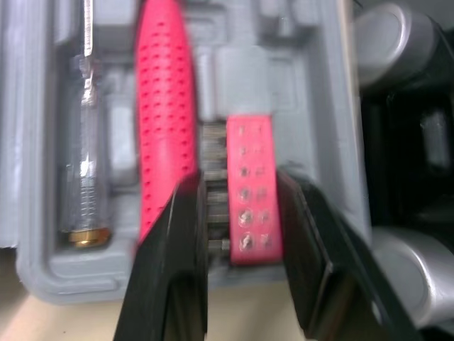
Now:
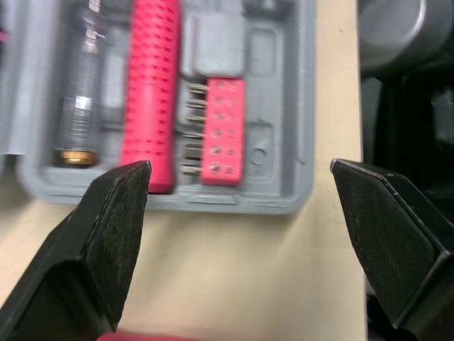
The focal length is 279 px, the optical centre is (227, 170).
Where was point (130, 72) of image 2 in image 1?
[139, 124]
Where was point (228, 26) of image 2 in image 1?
[249, 61]
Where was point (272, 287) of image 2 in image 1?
out of view
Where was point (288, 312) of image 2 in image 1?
out of view
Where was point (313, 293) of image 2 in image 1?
out of view
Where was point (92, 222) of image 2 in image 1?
on the gripper
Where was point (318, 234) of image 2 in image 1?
hidden
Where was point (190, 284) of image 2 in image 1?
out of view
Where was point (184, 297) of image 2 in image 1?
out of view
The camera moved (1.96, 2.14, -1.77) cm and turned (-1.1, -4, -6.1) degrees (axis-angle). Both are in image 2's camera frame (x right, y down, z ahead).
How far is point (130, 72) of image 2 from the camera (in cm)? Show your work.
Match in image 1: (139, 124)
Lens distortion: small
Without the rotation = (139, 124) rotated by (1.1, 4, 6.1) degrees = (165, 111)
Disparity in y = 111 - 72 = 39 px
Pixels from centre = 111 - 170 = -59 px
Depth = (focal length * move down - pixels from centre * move ahead) / disparity = (279 * 2.14 - (-59) * (-1.77)) / 39 = (597.06 - 104.43) / 39 = 492.63 / 39 = 12.6 cm
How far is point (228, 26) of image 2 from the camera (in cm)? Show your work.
Match in image 1: (249, 61)
Lens distortion: small
Without the rotation = (249, 61) rotated by (1.1, 4, 6.1) degrees = (281, 58)
Disparity in x = 281 - 228 = 53 px
Pixels from centre = 281 - 227 = 54 px
Depth = (focal length * move right - pixels from centre * move ahead) / disparity = (279 * 1.96 - 54 * (-1.77)) / 53 = (546.84 - (-95.58)) / 53 = 642.42 / 53 = 12.1 cm
